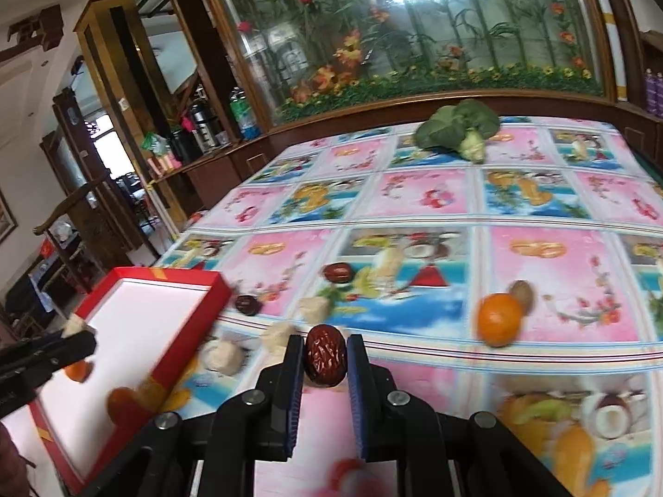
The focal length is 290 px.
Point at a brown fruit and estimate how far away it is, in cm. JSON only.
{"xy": [325, 342], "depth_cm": 11.4}
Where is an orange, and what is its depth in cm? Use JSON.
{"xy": [500, 311], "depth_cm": 13.5}
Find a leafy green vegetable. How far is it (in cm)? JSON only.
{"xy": [461, 127], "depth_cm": 31.7}
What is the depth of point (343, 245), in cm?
27.3
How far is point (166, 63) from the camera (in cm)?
272.4
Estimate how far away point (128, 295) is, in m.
0.330
